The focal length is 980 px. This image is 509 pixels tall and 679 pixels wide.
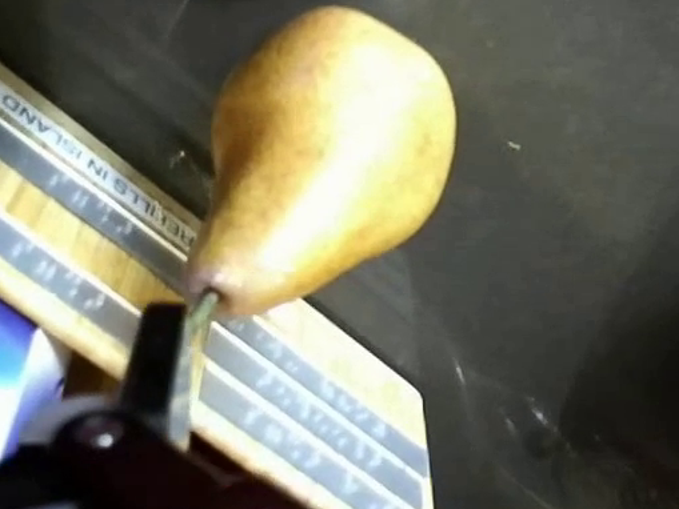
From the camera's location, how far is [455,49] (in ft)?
0.966

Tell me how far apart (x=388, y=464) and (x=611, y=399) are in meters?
0.102

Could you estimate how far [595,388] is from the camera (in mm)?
367

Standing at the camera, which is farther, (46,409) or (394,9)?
(394,9)

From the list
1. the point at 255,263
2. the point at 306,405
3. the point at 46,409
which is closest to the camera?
the point at 255,263

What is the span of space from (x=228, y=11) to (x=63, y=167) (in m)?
0.068

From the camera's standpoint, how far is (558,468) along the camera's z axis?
0.391 metres

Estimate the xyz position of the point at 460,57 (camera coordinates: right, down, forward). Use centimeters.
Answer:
(3.6, -5.9, 29.6)

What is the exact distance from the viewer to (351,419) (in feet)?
1.038

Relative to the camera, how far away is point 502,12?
0.944ft

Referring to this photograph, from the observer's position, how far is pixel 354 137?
0.235 metres

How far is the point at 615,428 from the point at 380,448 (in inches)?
4.27

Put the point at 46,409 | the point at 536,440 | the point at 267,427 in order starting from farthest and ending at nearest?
the point at 536,440
the point at 267,427
the point at 46,409

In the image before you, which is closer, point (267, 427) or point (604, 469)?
point (267, 427)

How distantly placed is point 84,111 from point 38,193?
50 millimetres

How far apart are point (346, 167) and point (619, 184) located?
12.3 cm

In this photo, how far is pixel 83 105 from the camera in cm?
31.0

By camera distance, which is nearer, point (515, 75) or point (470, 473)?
point (515, 75)

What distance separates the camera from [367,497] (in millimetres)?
294

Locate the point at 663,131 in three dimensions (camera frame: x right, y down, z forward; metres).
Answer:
(0.099, -0.038, 0.308)

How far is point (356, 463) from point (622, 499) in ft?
0.486

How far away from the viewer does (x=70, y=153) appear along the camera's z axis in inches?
11.54

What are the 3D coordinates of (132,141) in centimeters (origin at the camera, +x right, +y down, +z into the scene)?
(-6.8, -3.7, 31.7)
